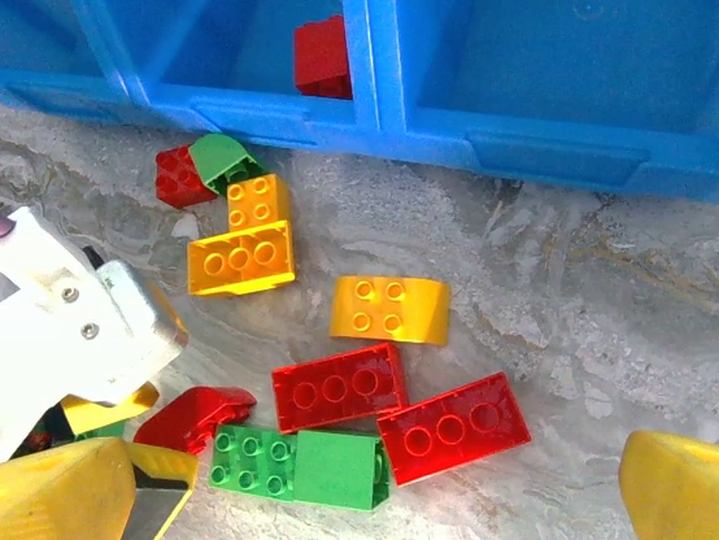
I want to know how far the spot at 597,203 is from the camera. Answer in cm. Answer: I'd say 25.1cm.
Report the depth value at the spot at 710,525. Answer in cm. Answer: Somewhere near 7.0cm.
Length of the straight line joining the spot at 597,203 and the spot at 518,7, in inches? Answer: Around 5.0in.
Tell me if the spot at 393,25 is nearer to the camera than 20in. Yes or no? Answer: yes
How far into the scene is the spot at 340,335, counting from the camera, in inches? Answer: Depth: 10.2in.
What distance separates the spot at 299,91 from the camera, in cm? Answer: Its depth is about 31.9cm.
